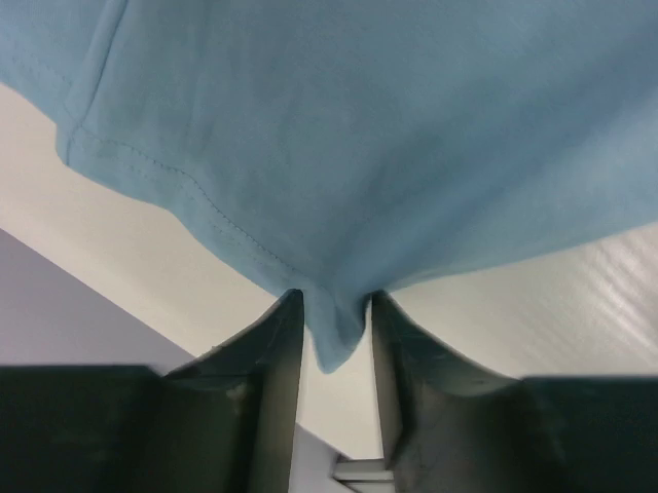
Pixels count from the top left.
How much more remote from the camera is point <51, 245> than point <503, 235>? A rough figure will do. About 4 inches.
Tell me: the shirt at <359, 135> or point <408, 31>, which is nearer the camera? Point <408, 31> is closer.
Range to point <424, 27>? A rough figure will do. Around 4 inches.
